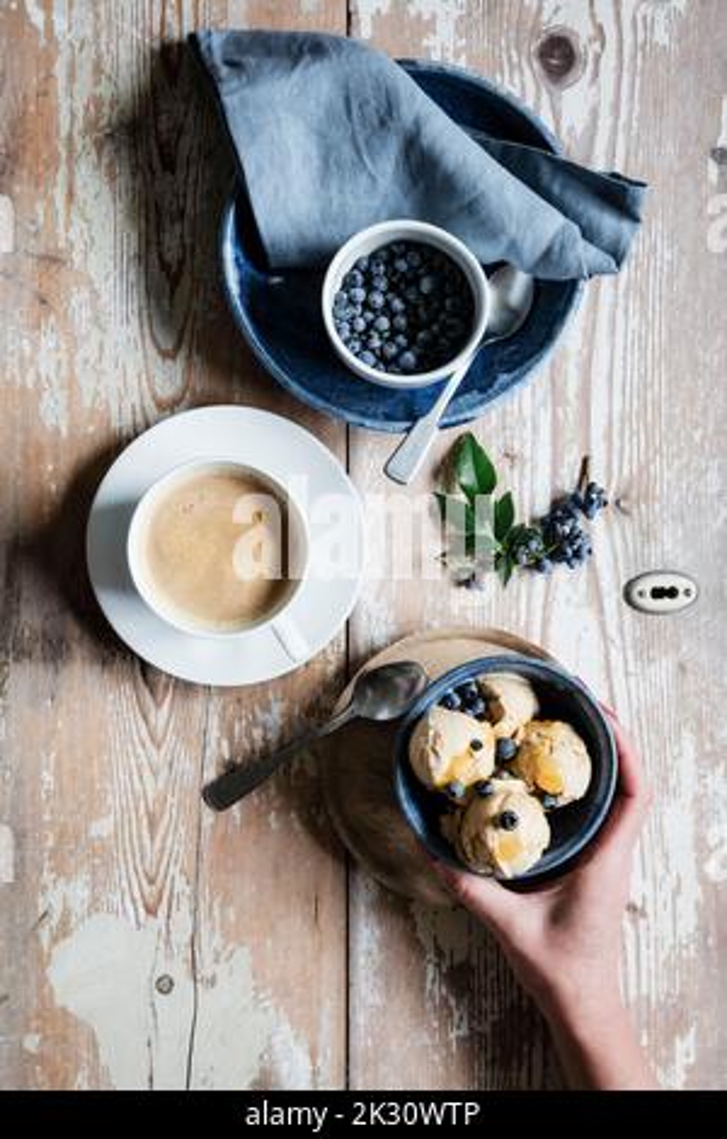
Q: Looking at the picture, what's the actual width of the white saucer @ (x=272, y=461) in centimetres?
A: It measures about 15.5 cm.
Q: Hey, how wide's the white coffee cup @ (x=294, y=558) in centimetres?
A: Around 9.8 cm, I'd say.
Q: distance camera the white coffee cup @ (x=294, y=558)
Measure in centimetres.
A: Estimated at 102.2 cm.
Q: Determine the physical width of the blue ceramic plate @ (x=299, y=294). Measure in centimetres.
A: Best guess: 20.4 cm.
Q: Grasp planning: width of the white ceramic bowl @ (x=405, y=236) in centimetres?
A: Maybe 9.1 cm.
